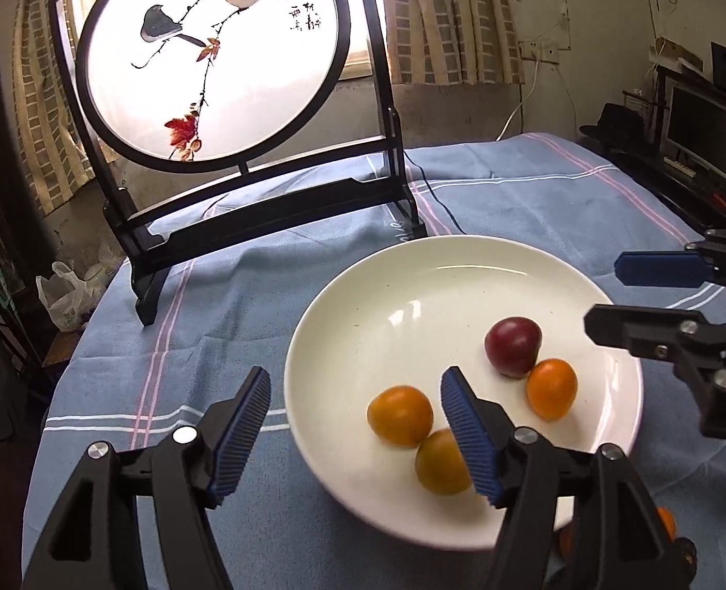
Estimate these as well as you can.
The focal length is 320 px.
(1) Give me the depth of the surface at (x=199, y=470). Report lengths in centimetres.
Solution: 6.4 centimeters
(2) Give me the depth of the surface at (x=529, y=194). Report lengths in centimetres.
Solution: 40.0 centimeters
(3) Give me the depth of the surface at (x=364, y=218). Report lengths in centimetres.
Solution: 40.7 centimeters
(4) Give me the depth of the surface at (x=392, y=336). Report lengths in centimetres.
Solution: 24.9 centimeters
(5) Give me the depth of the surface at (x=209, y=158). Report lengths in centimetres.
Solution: 29.1 centimeters
